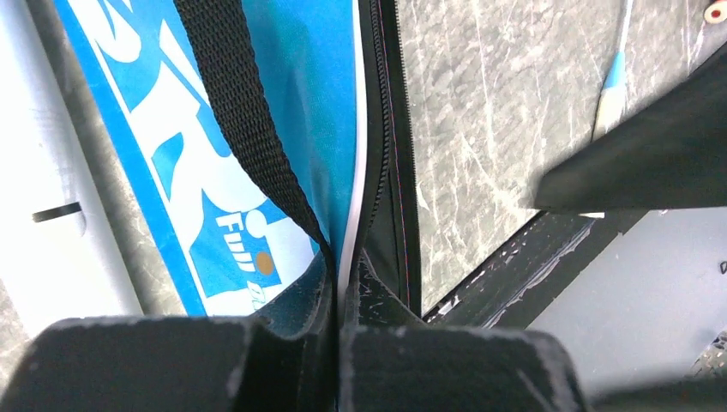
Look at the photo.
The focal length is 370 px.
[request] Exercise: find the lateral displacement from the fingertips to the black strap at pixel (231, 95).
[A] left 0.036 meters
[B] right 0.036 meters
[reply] [A]
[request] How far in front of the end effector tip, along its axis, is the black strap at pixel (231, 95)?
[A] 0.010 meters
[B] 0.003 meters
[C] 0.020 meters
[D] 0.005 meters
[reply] [C]
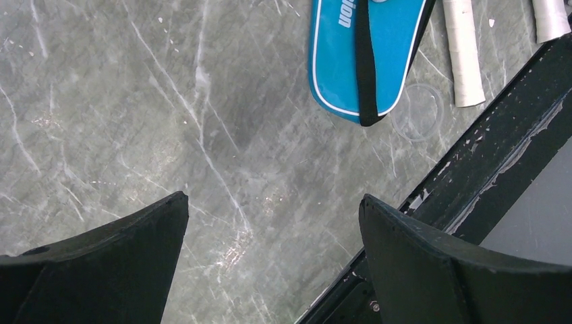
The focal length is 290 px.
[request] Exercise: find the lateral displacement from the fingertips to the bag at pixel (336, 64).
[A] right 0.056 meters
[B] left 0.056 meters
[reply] [A]
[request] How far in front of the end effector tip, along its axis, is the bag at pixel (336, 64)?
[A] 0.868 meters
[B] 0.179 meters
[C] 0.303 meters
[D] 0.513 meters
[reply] [B]
